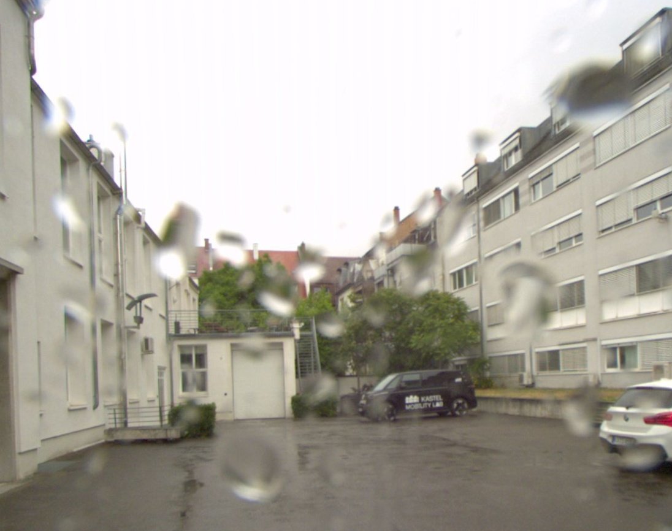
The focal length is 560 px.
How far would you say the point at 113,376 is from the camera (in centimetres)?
1716

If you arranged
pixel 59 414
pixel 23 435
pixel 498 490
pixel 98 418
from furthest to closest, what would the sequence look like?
1. pixel 98 418
2. pixel 59 414
3. pixel 23 435
4. pixel 498 490

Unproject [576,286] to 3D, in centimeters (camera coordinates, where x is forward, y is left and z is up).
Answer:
(2580, -1144, -103)

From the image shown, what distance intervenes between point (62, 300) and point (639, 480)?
12529 millimetres

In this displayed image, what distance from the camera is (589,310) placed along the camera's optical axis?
80.4ft

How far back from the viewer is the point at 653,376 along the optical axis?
20.3 m

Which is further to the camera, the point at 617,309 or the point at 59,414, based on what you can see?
the point at 617,309

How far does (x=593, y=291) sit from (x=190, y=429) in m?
18.2

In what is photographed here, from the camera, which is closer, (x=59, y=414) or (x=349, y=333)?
(x=59, y=414)

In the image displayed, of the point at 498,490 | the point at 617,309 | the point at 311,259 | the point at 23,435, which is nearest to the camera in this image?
the point at 498,490

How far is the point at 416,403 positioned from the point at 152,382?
10579mm

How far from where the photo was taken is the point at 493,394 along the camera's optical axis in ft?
81.0

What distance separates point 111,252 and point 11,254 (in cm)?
803

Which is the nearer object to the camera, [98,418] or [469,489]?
[469,489]

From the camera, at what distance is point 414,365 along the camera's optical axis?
34.1 metres

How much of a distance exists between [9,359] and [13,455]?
1574 mm

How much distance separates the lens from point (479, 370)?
101 feet

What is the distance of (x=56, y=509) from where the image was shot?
24.7 ft

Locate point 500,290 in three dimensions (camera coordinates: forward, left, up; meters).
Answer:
(32.62, -9.85, -1.54)

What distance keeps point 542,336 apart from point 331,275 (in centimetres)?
4715

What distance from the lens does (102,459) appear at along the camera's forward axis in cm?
1244

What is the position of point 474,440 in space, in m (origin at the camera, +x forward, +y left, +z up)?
(13.74, -3.65, -4.53)

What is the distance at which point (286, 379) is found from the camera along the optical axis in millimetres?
26708
